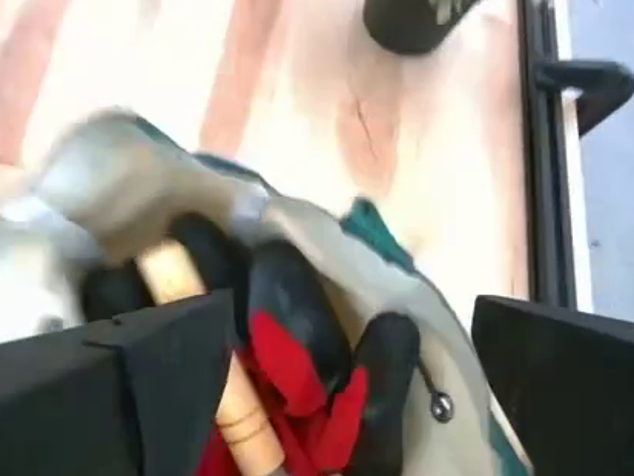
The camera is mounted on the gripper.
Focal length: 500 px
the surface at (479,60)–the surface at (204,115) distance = 21.1 centimetres
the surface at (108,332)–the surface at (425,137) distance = 30.4 centimetres
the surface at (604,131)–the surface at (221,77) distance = 155.6 centimetres
